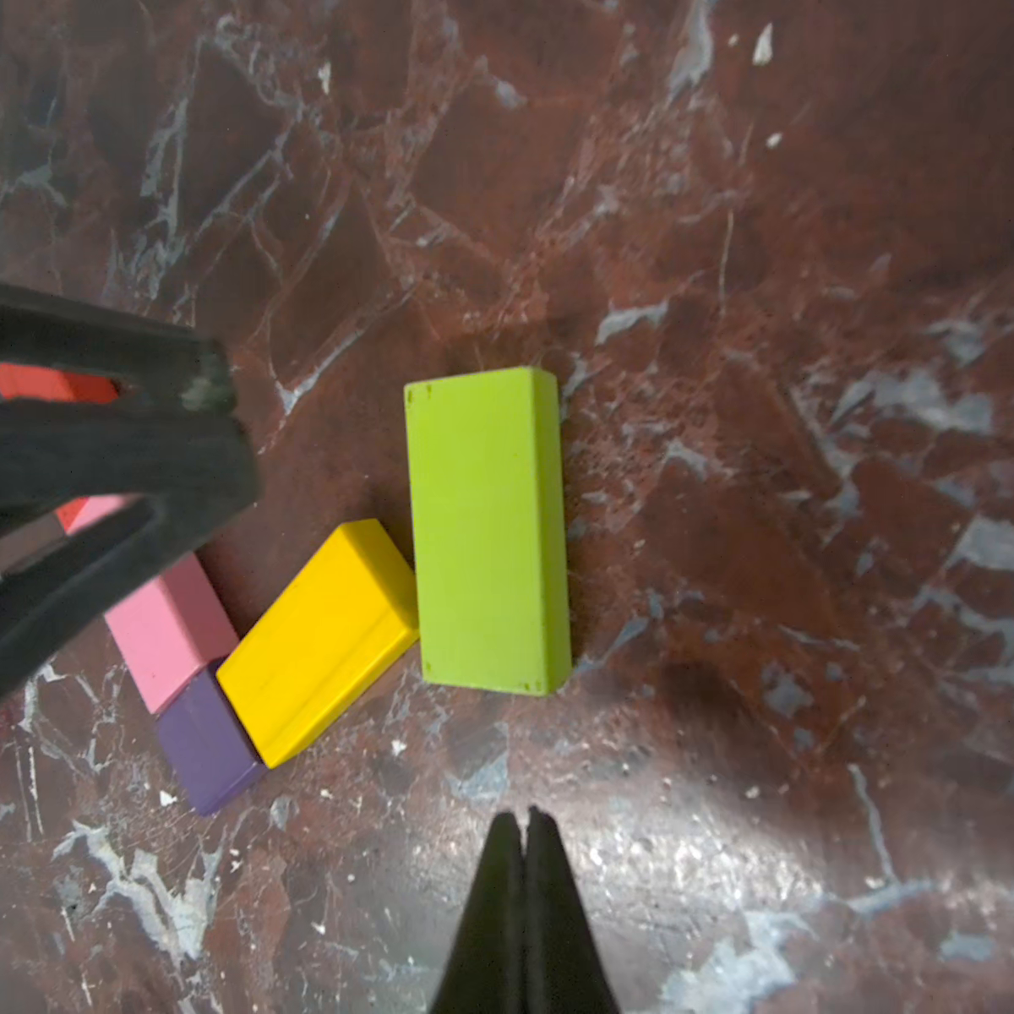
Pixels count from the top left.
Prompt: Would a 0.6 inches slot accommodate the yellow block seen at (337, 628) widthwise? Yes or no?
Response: no

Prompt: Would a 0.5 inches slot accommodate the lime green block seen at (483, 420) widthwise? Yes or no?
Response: no

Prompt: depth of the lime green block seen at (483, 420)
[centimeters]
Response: approx. 11.5 centimeters

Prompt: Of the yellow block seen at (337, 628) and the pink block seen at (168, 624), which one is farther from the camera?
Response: the pink block

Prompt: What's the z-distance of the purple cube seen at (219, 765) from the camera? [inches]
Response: approx. 6.1 inches

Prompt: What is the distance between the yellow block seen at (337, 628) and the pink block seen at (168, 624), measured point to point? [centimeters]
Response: approx. 6.0 centimeters

